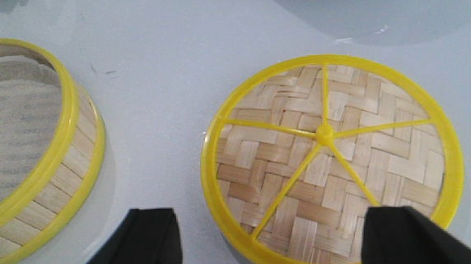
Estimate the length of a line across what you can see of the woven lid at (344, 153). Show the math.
True size ≈ 21.7 cm
Endpoints: (226, 237), (428, 96)
Size in pixels = √((428 - 226)² + (237 - 96)²) = 246 px
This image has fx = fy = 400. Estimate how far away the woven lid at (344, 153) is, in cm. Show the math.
Distance = focal length × true size / size in pixels = 400 × 21.7 / 246 = 35.3 cm
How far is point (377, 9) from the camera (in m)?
0.460
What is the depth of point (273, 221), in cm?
32.0
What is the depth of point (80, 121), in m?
0.365
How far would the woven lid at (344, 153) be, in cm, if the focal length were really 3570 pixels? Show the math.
Distance = focal length × true size / size in pixels = 3570 × 21.7 / 246 = 314.9 cm
